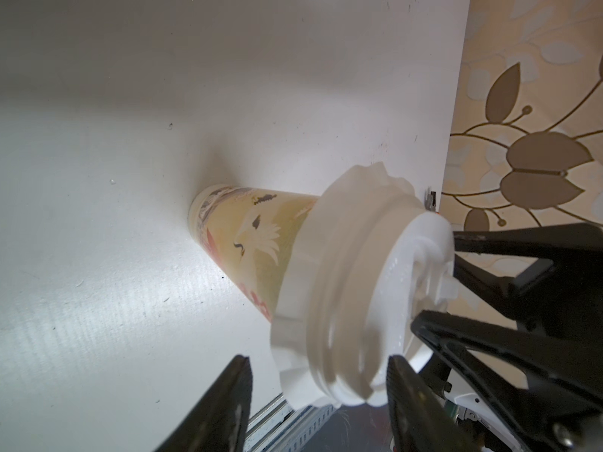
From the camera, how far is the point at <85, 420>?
8.0 in

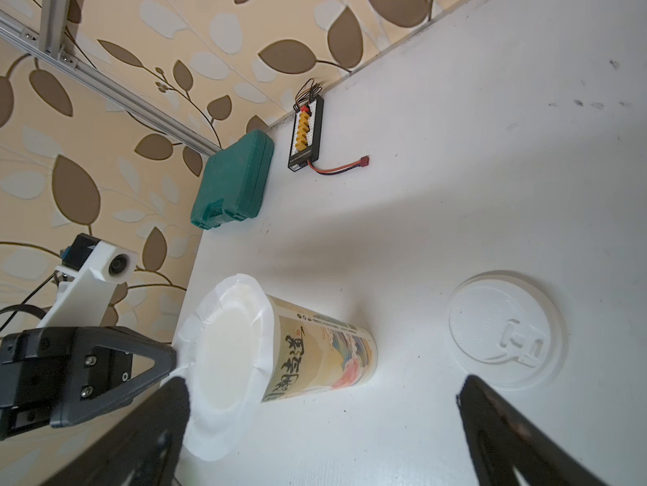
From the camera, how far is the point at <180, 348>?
9.5 in

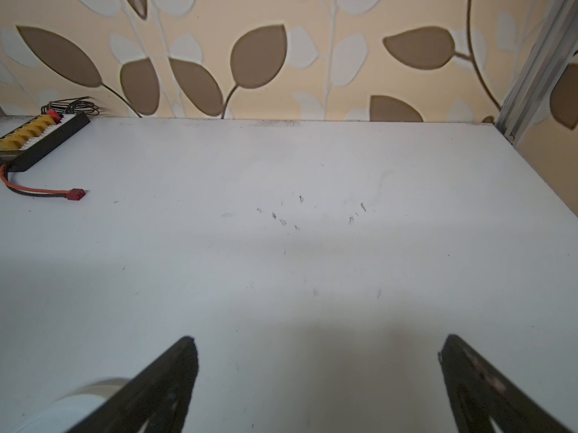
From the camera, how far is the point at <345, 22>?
14.2 in

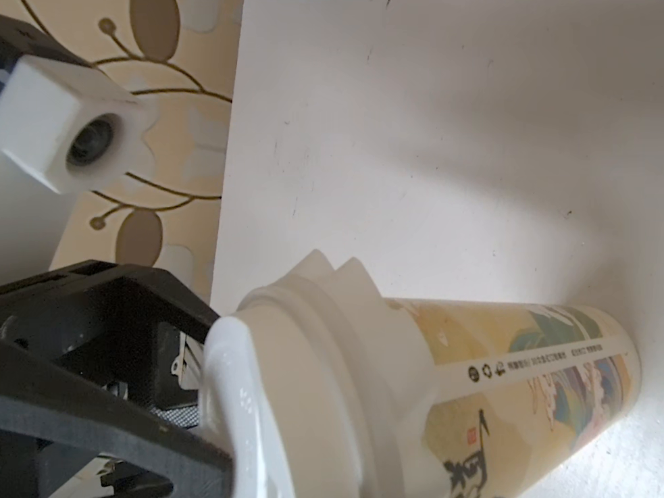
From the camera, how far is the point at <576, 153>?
8.6 in

